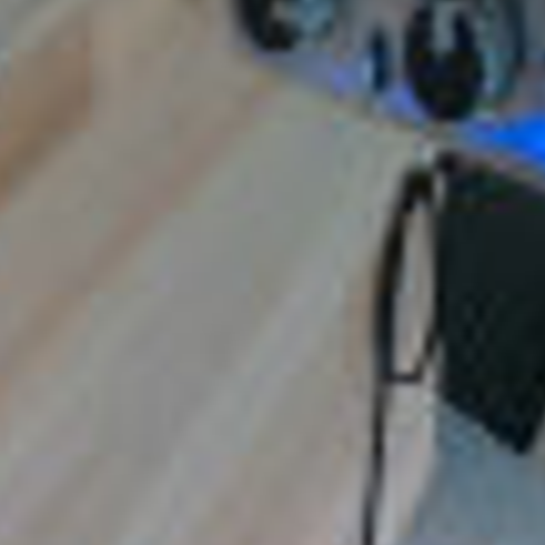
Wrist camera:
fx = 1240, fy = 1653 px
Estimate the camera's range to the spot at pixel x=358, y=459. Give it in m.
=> 0.722 m
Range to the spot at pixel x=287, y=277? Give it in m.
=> 0.602 m
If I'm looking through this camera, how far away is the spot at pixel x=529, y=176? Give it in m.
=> 0.406 m
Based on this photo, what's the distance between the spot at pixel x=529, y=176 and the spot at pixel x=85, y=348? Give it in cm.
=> 17.3 cm
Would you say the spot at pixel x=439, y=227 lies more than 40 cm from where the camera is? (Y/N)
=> Y
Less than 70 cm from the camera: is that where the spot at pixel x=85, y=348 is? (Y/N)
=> Y
